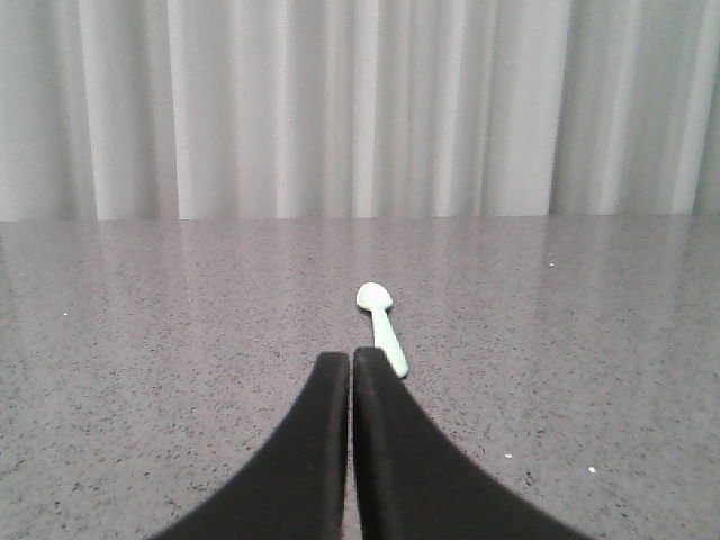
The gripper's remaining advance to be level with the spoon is 0.35 m.
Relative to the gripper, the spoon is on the right.
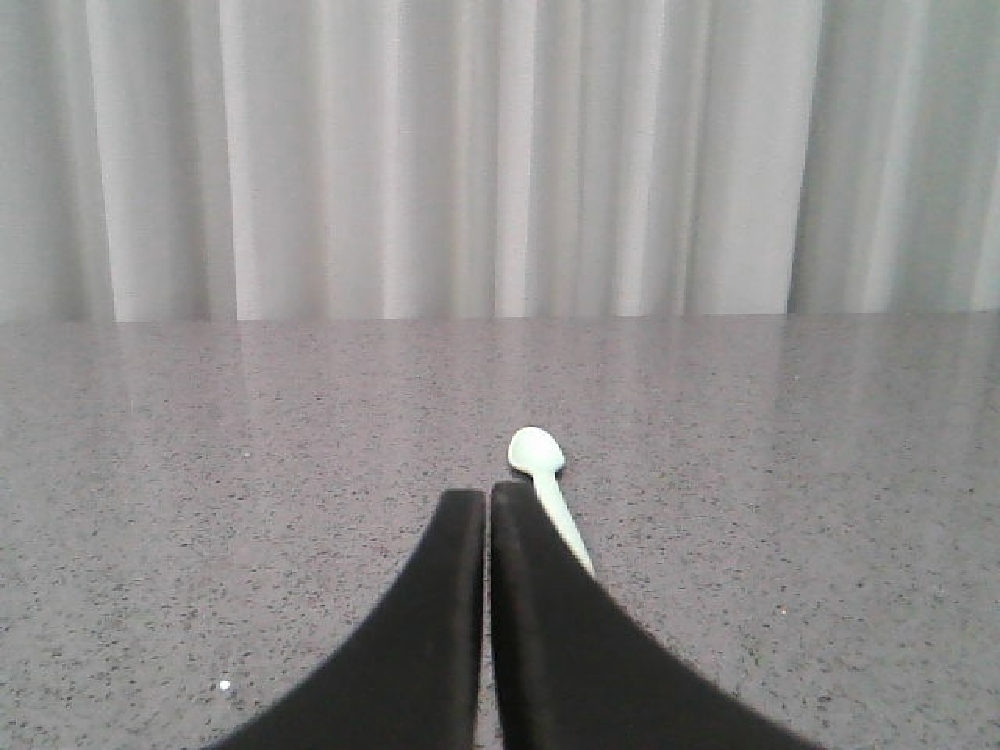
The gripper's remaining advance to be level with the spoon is 0.29 m.
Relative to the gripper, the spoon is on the right.
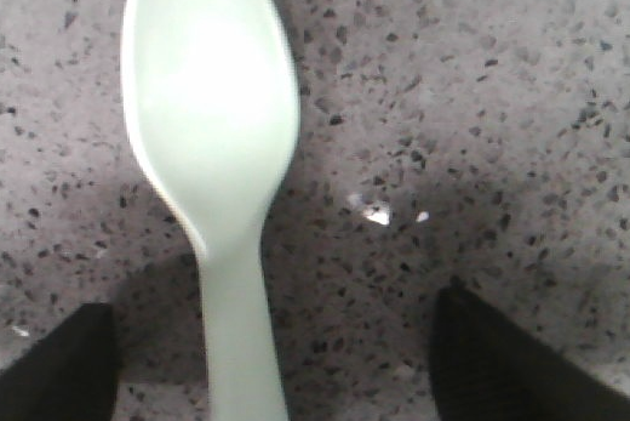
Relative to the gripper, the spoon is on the left.
